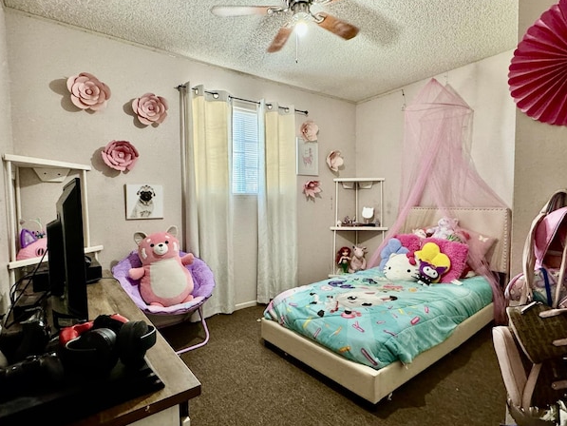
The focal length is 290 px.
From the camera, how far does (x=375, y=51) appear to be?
2745 mm

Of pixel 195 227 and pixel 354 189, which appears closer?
pixel 195 227

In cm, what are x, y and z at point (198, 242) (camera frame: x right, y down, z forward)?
(-83, 29, 287)

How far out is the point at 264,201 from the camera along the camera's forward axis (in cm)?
327

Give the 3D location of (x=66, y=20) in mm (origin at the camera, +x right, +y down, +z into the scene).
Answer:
(-1666, -1473, 2274)

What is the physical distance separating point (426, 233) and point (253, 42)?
8.14ft

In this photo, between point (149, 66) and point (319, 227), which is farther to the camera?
point (319, 227)

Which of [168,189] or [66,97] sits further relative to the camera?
[168,189]

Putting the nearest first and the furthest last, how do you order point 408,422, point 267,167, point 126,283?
point 408,422
point 126,283
point 267,167

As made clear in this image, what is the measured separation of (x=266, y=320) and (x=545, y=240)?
195 cm

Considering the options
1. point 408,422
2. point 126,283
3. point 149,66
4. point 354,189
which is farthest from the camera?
point 354,189

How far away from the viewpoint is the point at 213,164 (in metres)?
2.95

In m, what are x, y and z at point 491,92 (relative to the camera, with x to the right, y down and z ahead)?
(2.05, -1.18, 2.86)

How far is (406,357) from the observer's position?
1.67 meters

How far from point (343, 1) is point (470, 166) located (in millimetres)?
1987

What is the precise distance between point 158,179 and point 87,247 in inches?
32.5

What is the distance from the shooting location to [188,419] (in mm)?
744

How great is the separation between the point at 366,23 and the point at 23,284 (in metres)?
2.97

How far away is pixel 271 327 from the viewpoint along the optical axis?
230 centimetres

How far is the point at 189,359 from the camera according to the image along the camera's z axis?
2.23m

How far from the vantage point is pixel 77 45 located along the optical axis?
7.72 feet

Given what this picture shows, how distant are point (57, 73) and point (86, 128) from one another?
1.41 feet

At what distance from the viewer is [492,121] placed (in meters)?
2.86
